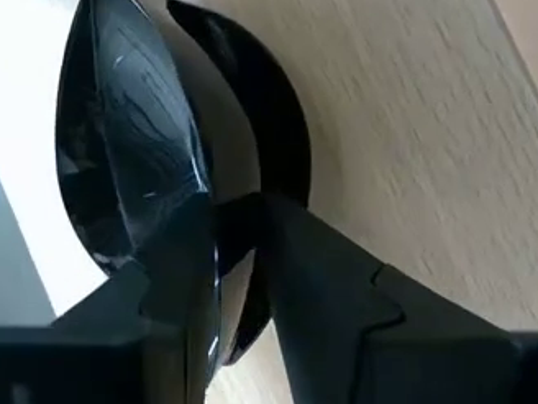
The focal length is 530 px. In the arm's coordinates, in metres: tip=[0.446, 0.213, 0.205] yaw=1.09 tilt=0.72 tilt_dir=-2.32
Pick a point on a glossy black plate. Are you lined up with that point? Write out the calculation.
Glossy black plate: pixel (138, 133)
Where the gripper would land, going straight down: (329, 185)
Error right in the picture ≈ -0.022 m
Error up in the picture ≈ 0.017 m
Picture right, in the arm's axes = (cos(yaw), sin(yaw)) = (cos(1.09), sin(1.09)) = (0.462, 0.887)
Picture up, in the arm's axes = (-sin(yaw), cos(yaw)) = (-0.887, 0.462)
Move = error right × picture right + error up × picture up = -0.022 × (0.462, 0.887) + 0.017 × (-0.887, 0.462) = (-0.025, -0.012) m
Goal = tip + move = (0.446, 0.213) + (-0.025, -0.012) = (0.421, 0.201) m
Distance to move = √((-0.025)² + (-0.012)²) = 0.028 m
Lined up (within 0.02 m)? 0.028 ≥ 0.02, so no
